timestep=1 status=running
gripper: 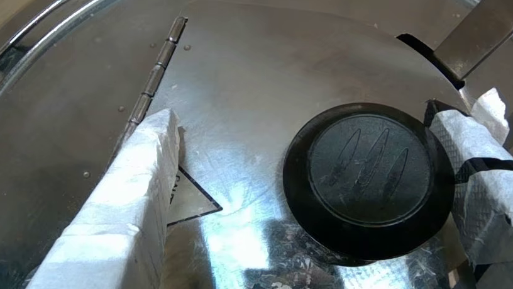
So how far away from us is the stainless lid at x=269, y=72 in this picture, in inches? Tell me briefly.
Close to 4.6 inches.
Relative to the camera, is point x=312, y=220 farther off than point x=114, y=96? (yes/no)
no
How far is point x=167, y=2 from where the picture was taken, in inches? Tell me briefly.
About 5.3 inches from the camera.
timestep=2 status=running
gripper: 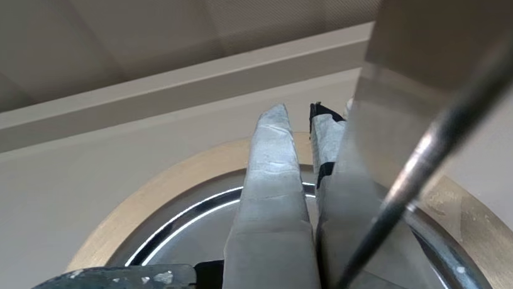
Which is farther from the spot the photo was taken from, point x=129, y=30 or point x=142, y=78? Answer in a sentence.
Point x=142, y=78 sits farther back.
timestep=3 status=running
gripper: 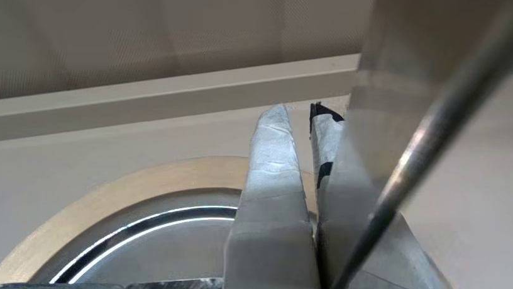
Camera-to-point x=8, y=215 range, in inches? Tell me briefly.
10.1 inches, roughly.
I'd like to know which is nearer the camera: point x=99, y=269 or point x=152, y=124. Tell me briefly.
Looks like point x=99, y=269.
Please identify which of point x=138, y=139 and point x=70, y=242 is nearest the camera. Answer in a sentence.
Point x=70, y=242 is closest.
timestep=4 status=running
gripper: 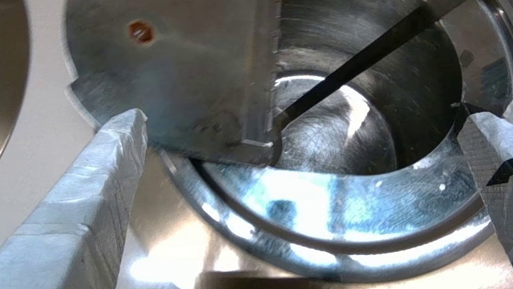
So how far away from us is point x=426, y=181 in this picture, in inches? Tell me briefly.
8.7 inches or so.
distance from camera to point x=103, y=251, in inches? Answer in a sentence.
That's 3.3 inches.
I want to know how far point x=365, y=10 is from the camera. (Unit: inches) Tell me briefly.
10.3 inches, roughly.
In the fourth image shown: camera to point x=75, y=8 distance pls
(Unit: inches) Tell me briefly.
Approximately 8.3 inches.
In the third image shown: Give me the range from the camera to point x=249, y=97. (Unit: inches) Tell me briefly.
Looks like 11.0 inches.
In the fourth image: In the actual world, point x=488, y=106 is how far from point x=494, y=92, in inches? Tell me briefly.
Just about 0.4 inches.
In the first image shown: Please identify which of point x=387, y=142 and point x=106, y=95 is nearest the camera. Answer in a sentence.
That's point x=387, y=142.
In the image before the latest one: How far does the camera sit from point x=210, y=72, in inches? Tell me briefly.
Roughly 11.5 inches.
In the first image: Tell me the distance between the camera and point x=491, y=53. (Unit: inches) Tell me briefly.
Somewhere near 5.4 inches.
